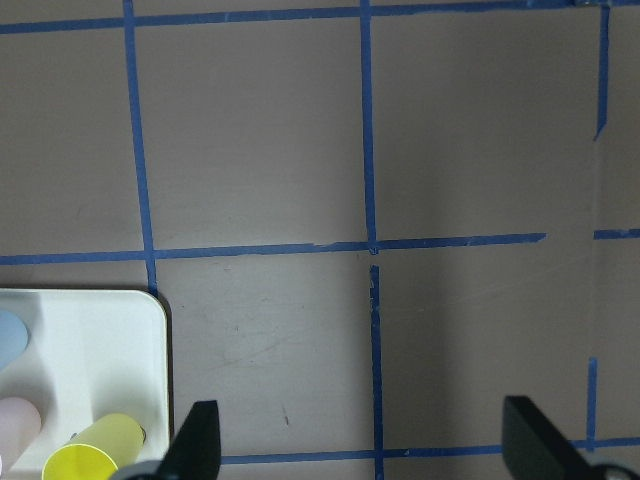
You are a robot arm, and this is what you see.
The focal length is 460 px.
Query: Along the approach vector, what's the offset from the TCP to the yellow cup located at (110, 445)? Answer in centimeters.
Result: Approximately 27.5 centimetres.
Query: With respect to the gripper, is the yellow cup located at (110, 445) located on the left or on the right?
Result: I'm going with left.
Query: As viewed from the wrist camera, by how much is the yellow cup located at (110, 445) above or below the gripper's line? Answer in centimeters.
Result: You need 17.5 centimetres down.
